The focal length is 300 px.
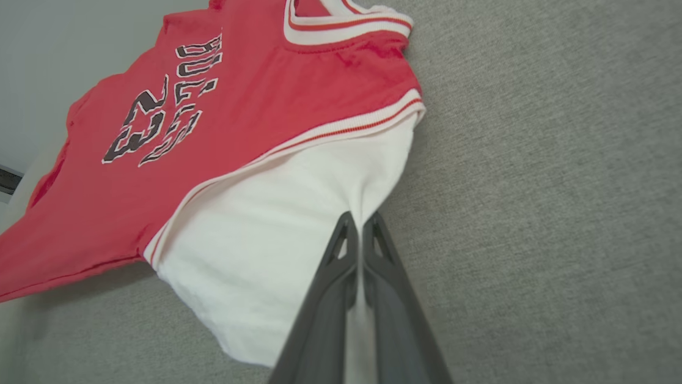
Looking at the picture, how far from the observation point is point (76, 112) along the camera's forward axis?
0.397 meters

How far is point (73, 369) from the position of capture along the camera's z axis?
21.8 cm

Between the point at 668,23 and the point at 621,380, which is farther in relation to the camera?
the point at 668,23

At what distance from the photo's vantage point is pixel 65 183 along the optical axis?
311 mm

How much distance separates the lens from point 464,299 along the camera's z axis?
0.117 metres

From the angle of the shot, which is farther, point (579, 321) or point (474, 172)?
point (474, 172)

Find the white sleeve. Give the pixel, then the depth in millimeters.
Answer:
(275, 232), 139 millimeters

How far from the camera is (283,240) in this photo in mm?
136

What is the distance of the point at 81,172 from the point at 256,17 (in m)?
0.235

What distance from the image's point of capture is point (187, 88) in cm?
26.0

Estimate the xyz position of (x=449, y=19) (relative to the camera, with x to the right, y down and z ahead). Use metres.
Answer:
(0.061, -0.098, 0.168)

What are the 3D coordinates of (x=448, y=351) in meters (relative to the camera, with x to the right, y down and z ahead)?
(0.042, 0.062, 0.114)

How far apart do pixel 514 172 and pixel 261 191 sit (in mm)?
116

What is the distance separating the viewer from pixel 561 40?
0.134 meters

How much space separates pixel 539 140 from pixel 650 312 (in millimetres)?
71

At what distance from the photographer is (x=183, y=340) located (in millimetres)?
176

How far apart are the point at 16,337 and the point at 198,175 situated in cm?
27.6
